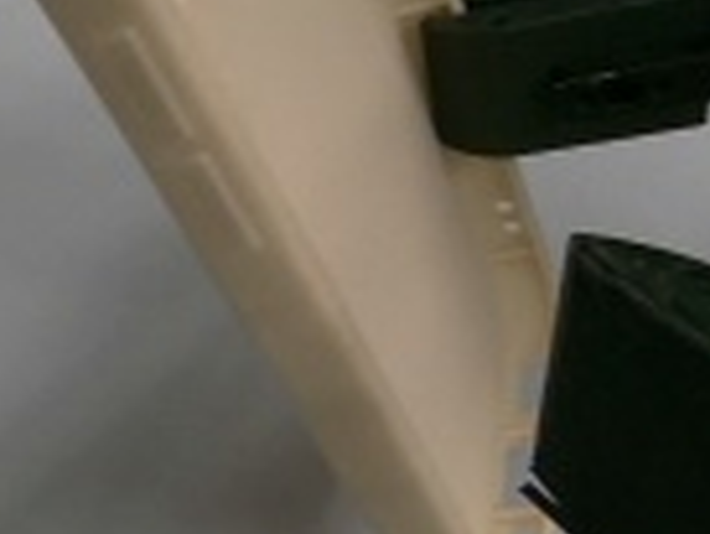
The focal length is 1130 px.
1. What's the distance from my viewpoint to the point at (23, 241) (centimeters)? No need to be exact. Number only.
22
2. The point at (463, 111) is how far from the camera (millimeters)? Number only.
182
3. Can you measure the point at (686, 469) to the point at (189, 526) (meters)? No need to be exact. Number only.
0.13
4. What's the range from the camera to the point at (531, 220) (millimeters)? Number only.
208
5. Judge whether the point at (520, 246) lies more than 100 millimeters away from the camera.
Yes.
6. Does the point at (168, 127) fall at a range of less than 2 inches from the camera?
No.
